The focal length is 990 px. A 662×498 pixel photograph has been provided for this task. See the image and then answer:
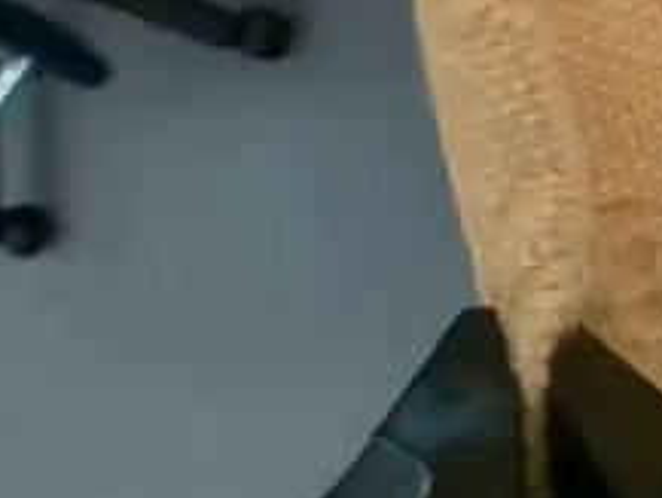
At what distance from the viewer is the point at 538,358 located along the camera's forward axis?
0.088 meters

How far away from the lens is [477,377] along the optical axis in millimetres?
82

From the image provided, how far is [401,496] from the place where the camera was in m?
0.064

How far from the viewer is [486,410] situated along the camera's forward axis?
0.075 meters
